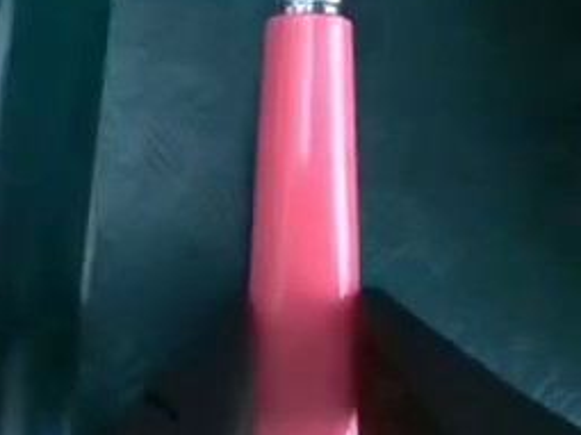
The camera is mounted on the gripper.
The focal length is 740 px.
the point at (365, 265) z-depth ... 0.11 metres
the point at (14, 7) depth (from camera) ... 0.10 metres
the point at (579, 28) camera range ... 0.12 metres
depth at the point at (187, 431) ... 0.07 metres
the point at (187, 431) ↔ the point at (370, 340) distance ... 0.03 metres
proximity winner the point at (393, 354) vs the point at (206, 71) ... the point at (393, 354)
